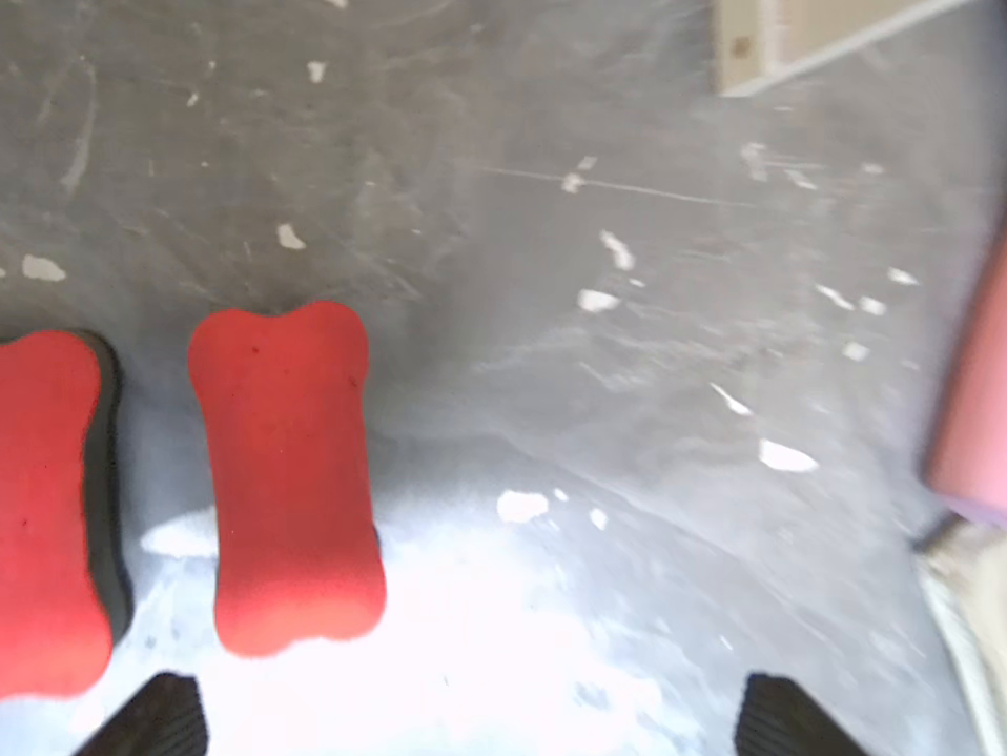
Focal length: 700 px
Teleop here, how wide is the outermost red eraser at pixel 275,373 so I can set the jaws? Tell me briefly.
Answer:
Maybe 3.3 cm.
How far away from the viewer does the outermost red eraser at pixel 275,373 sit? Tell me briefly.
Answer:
Approximately 15.2 cm.
